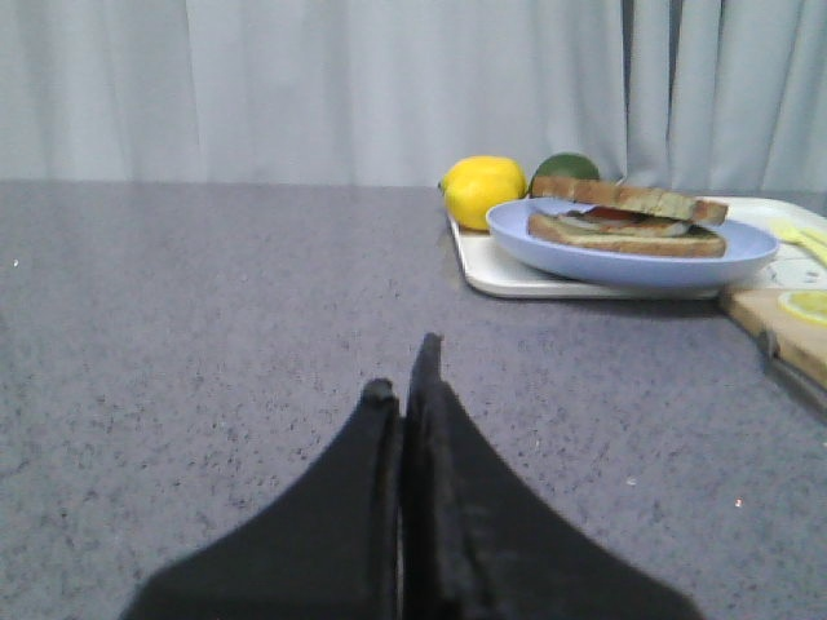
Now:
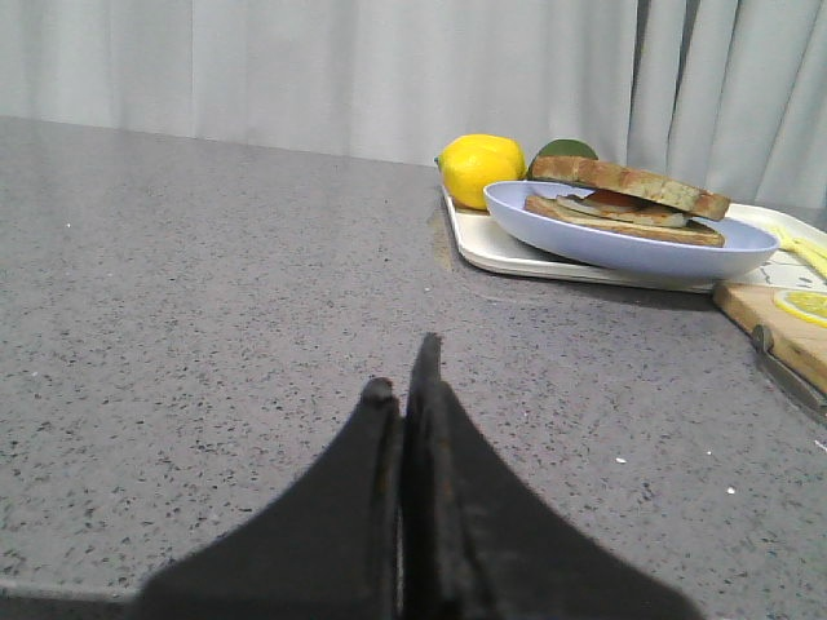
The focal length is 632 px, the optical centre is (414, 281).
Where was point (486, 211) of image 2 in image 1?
[490, 234]
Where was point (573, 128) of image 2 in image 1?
[571, 138]
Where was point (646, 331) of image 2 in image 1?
[653, 344]
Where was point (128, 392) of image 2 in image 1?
[164, 454]
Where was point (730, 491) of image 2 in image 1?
[739, 504]
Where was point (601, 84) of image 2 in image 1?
[595, 93]
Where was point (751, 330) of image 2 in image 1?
[757, 334]
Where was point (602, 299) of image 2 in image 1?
[609, 314]
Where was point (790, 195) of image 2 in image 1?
[795, 183]
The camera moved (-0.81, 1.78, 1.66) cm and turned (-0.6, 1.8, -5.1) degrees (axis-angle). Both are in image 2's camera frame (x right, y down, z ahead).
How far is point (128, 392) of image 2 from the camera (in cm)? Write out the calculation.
Same point in image 1: (164, 454)
Lens distortion: small
Without the rotation = (164, 454) rotated by (0.6, -1.8, 5.1) degrees = (127, 425)
Disparity in y = 425 − 392 = 33 px
Pixels from centre = 425 − 281 = 144 px
Depth = (focal length × move down − pixels from centre × move ahead) ÷ disparity = (632 × 1.78 − 144 × 1.66) ÷ 33 = (1124.96 − 239.04) ÷ 33 = 885.92 ÷ 33 = 26.8 cm
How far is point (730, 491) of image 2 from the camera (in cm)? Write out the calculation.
Same point in image 1: (739, 504)
Lens distortion: small
Without the rotation = (739, 504) rotated by (0.6, -1.8, 5.1) degrees = (693, 520)
Disparity in x = 693 − 730 = -37 px
Pixels from centre = 693 − 414 = 279 px
Depth = (focal length × move right − pixels from centre × move ahead) ÷ disparity = (632 × (-0.81) − 279 × 1.66) ÷ (-37) = (-511.92 − 463.14) ÷ (-37) = -975.06 ÷ (-37) = 26.4 cm
